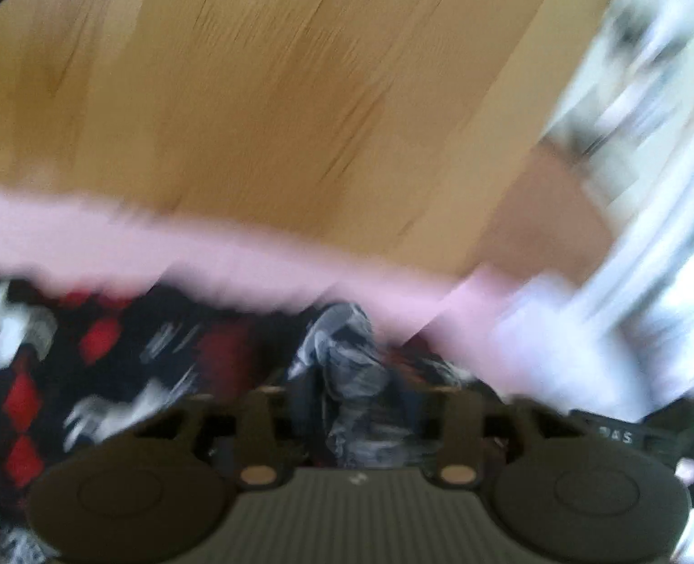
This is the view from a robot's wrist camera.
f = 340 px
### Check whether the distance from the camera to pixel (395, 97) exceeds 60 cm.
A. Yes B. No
B.

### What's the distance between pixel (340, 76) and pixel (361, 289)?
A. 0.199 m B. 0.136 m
A.

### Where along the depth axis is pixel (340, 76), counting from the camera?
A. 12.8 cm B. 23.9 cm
B.

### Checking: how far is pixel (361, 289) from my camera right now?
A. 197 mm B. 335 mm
B.

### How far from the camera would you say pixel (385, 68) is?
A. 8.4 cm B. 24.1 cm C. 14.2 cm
B.

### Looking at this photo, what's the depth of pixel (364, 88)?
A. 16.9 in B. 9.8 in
B.

